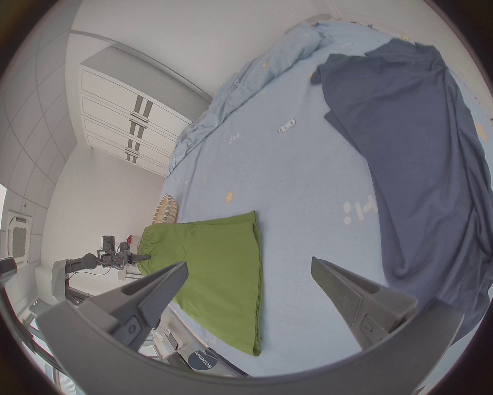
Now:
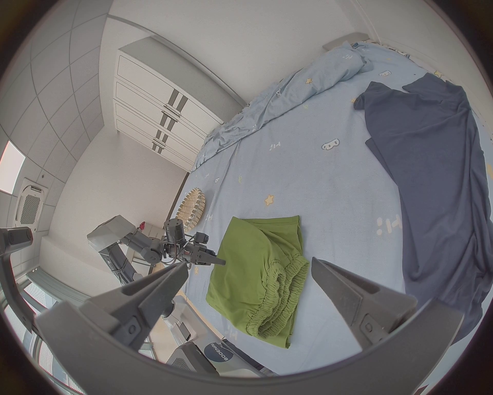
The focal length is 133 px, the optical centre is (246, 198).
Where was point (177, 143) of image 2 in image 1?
[150, 150]
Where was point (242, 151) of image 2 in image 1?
[207, 149]
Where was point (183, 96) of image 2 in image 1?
[148, 101]
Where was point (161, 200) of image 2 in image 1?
[144, 211]
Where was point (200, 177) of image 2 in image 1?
[173, 181]
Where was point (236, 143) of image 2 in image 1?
[202, 141]
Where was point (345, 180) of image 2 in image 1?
[303, 163]
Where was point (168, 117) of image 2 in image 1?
[136, 125]
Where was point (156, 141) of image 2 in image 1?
[129, 150]
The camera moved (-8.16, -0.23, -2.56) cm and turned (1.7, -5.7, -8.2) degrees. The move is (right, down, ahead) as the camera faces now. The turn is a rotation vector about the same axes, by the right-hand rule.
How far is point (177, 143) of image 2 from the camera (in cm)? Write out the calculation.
Same point in image 1: (150, 150)
Lens distortion: too large to triangulate
Depth ~ 183.3 cm
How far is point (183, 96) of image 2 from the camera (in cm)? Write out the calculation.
Same point in image 1: (148, 101)
Lens distortion: too large to triangulate
Depth ~ 110.1 cm
